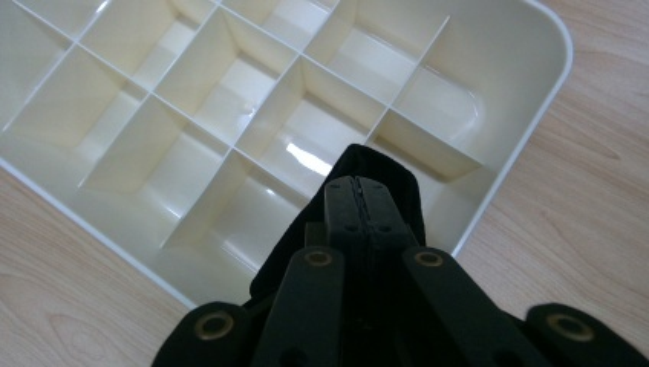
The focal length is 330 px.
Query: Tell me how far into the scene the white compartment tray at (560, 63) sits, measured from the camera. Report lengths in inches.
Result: 5.8 in
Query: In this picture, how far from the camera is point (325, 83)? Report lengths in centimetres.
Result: 19.5 cm
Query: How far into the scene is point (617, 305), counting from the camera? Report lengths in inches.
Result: 7.9 in
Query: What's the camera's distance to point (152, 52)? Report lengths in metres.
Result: 0.239 m
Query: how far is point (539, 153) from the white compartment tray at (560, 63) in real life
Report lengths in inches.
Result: 3.4 in
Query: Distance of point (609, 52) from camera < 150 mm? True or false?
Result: False
